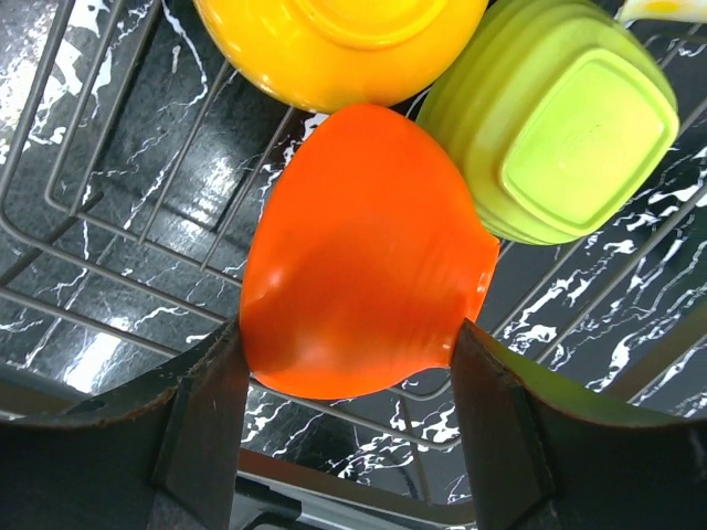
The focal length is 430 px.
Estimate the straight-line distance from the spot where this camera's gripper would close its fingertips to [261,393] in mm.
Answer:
169

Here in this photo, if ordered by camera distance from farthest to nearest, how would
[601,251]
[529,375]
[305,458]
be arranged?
[305,458] > [601,251] > [529,375]

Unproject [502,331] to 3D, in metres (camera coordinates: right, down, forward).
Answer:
(0.100, 0.043, 0.300)

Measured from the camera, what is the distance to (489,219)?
0.187m

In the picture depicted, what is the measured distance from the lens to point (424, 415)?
0.331 m

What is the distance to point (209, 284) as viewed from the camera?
24.4cm

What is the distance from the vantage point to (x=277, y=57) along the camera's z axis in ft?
0.441

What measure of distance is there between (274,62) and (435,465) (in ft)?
1.107

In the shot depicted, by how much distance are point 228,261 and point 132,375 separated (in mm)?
103

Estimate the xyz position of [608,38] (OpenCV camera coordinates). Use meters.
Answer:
(0.088, -0.081, 0.150)

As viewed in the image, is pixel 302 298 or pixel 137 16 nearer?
pixel 302 298

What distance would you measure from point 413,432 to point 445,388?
63mm

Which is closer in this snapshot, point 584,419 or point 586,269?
point 584,419

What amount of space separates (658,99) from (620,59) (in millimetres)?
24

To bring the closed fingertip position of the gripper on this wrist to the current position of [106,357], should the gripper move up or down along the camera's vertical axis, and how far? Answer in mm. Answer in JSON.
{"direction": "down", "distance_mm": 33}

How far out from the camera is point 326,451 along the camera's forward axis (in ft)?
1.089

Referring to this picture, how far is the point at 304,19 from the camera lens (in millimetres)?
123

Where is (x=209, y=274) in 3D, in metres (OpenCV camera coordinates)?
(-0.083, 0.003, 0.242)

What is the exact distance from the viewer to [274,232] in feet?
0.370

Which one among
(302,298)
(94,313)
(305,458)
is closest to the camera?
(302,298)

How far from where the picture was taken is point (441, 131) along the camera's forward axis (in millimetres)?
178

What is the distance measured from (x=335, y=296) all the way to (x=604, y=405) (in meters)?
0.066

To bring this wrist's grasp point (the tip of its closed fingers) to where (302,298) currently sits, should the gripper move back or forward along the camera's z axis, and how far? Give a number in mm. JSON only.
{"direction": "back", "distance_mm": 35}

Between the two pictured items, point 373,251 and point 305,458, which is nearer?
point 373,251

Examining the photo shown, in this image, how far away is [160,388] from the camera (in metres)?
0.086

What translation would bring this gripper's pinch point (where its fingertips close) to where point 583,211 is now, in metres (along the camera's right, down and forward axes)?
(0.095, -0.043, 0.028)

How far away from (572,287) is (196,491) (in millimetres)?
272
